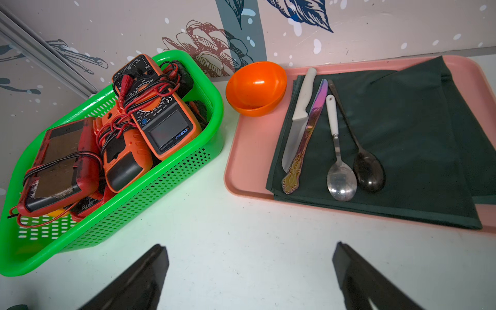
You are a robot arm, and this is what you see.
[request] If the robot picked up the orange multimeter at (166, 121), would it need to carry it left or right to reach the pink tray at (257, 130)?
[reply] right
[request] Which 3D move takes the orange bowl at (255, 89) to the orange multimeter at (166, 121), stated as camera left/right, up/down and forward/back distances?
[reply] left: 5.7 inches, down: 2.8 inches and back: 2.9 inches
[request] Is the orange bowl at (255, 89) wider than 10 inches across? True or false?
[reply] false
